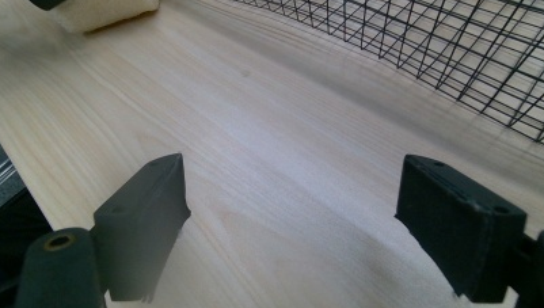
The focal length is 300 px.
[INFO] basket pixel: [411, 44]
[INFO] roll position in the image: [99, 6]
